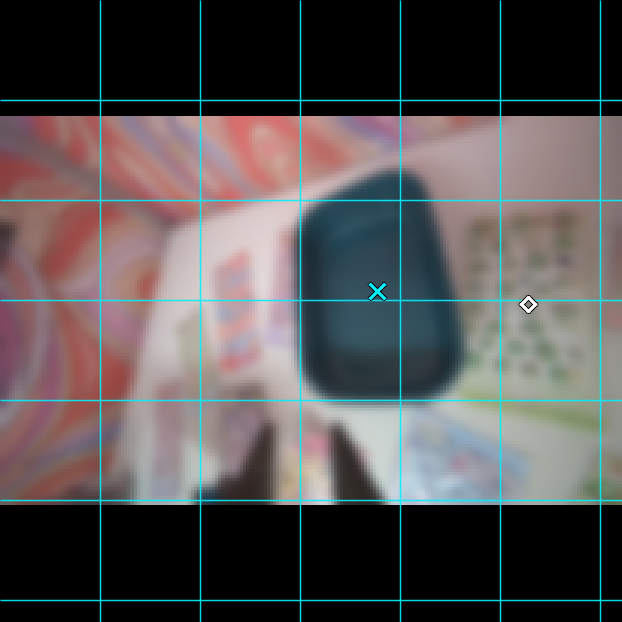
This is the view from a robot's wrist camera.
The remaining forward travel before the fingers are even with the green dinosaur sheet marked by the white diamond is 5.5 inches.
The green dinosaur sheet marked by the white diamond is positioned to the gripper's right.
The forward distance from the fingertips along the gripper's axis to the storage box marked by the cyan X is 8.7 inches.
